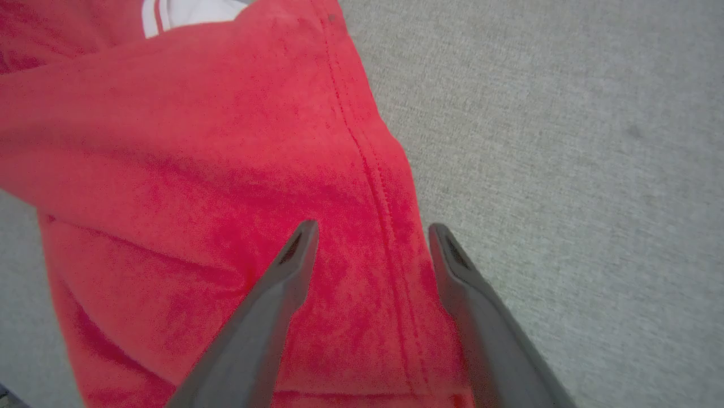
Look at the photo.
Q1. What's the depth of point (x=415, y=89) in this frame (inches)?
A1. 5.6

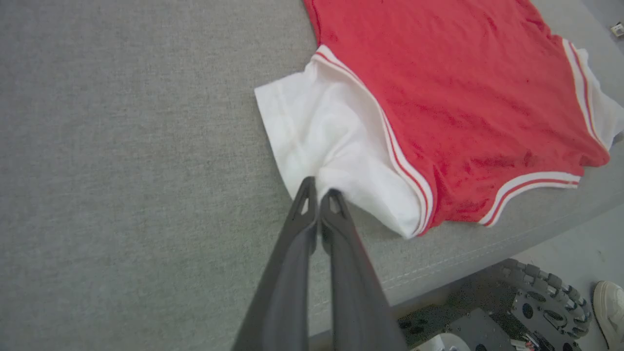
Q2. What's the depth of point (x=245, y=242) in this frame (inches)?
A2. 5.6

